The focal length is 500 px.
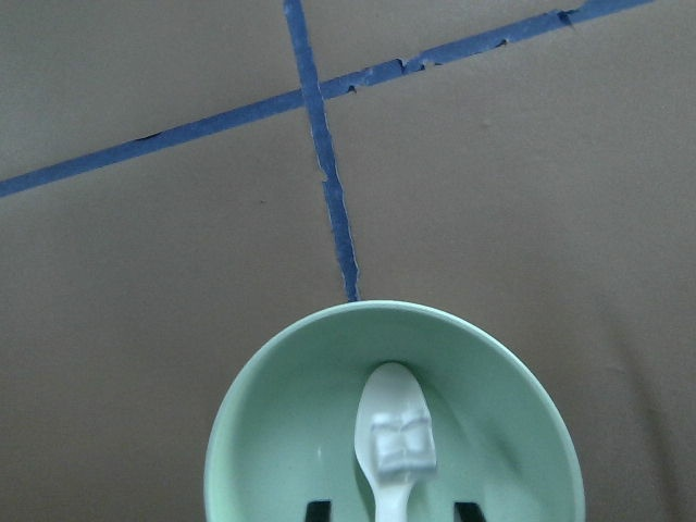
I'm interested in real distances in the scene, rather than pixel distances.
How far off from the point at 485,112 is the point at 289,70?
0.342ft

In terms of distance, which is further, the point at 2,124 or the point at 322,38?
the point at 2,124

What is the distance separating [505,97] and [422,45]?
5.0cm

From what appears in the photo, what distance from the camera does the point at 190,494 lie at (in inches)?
9.94

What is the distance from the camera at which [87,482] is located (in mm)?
265

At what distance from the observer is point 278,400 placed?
212 millimetres

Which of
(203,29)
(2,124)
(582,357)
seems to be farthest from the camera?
(2,124)

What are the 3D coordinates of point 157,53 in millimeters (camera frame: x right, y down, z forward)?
(-109, -116, 284)

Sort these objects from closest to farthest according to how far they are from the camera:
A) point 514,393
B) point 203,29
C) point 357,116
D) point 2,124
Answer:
point 514,393 < point 357,116 < point 203,29 < point 2,124

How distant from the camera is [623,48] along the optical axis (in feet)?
0.76

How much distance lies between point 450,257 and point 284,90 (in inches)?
4.86

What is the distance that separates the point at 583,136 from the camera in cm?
23.2

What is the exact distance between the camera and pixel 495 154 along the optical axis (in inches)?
9.43

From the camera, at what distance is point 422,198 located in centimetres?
24.4

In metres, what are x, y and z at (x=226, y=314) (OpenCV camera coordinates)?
(-0.063, 0.029, 0.259)

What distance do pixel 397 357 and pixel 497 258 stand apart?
0.07m

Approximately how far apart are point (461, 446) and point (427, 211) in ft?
0.35

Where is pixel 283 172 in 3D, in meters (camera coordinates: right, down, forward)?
(-0.034, -0.045, 0.261)

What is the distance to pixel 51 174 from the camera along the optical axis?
0.953ft

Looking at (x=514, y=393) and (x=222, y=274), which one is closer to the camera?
(x=514, y=393)

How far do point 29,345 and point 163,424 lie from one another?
9.4cm

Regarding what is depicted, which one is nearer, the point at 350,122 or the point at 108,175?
the point at 350,122

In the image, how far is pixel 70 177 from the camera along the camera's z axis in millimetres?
287
